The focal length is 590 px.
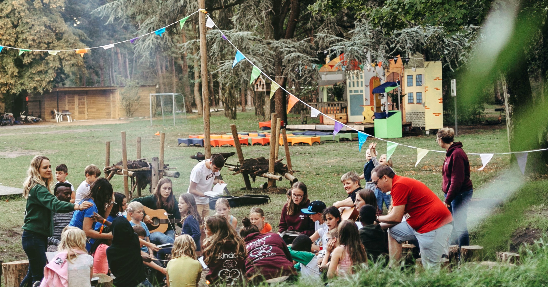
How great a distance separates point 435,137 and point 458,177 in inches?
560

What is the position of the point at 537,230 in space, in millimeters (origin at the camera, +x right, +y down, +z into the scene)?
(3291, 1095, 7328)

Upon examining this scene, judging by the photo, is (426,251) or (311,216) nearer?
(426,251)

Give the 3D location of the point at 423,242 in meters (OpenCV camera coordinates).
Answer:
(1.34, 0.89, 5.26)

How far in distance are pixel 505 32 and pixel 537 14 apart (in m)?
4.11

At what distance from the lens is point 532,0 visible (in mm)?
7268

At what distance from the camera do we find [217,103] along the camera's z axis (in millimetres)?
51172

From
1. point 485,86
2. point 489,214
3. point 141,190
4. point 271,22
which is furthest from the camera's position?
point 271,22

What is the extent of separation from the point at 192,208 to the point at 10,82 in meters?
30.6

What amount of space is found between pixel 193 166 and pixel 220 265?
10.7 metres

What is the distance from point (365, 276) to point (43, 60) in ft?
112

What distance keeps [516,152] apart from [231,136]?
16744 millimetres

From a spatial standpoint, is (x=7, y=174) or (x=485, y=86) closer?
(x=485, y=86)

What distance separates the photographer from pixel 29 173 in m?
5.31

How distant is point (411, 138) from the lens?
1997 centimetres

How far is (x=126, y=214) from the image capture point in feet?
21.9

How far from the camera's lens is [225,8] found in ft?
81.1

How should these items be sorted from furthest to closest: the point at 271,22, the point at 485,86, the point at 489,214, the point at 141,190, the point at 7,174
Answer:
1. the point at 271,22
2. the point at 7,174
3. the point at 141,190
4. the point at 489,214
5. the point at 485,86

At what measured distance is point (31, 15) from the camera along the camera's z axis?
33139mm

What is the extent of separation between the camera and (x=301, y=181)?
39.7ft

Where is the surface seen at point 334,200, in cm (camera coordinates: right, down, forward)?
(100, 94, 975)

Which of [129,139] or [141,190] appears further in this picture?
[129,139]

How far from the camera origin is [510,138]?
2947mm
